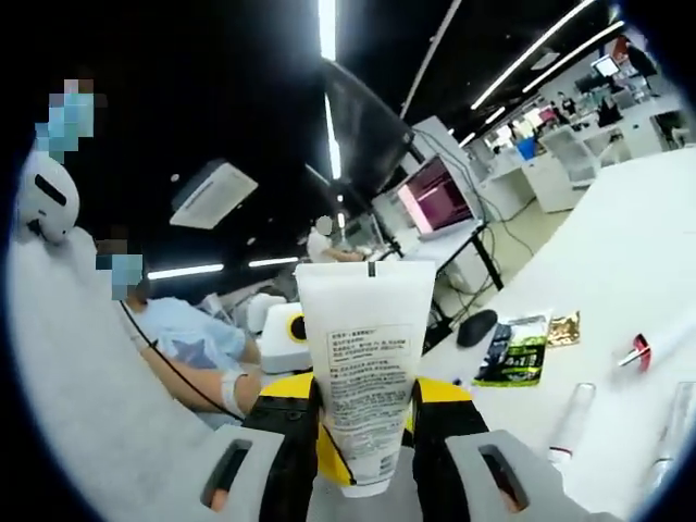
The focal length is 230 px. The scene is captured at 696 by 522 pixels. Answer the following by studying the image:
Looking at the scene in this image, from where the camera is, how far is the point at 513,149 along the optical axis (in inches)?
84.84

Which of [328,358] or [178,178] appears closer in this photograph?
[328,358]

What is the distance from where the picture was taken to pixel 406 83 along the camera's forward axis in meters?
2.648

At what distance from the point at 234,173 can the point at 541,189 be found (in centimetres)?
349.4

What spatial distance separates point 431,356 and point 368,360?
16.42 inches

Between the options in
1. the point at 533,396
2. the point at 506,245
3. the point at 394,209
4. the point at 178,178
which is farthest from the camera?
the point at 394,209

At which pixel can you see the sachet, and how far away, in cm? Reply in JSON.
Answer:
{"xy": [520, 350], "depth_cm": 28.4}

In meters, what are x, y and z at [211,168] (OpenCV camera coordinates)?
(-1.538, -1.075, 1.798)

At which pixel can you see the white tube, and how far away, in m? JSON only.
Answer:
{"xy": [368, 375], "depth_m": 0.091}

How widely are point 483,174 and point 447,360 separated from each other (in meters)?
3.678

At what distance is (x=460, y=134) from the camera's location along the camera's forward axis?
4.482m

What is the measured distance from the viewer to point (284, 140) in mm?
2381

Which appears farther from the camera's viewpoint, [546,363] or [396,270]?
[546,363]

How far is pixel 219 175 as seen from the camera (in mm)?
1893

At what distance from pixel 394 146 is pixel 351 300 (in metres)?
0.589

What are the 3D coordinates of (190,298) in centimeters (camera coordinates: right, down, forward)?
(-345.4, 50.7, 368.5)

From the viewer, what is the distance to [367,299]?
0.082m

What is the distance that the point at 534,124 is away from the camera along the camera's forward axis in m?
3.148

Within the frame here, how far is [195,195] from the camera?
1.862 meters
